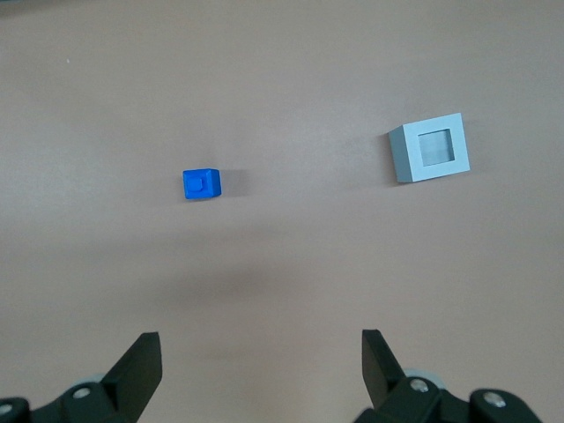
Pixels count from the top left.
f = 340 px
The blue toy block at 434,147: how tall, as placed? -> It's 3.0 in tall.
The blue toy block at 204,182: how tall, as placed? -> It's 3.1 in tall.
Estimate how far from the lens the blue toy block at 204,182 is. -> Its depth is about 21.0 in.
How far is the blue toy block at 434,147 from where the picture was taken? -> It's 21.1 in away.
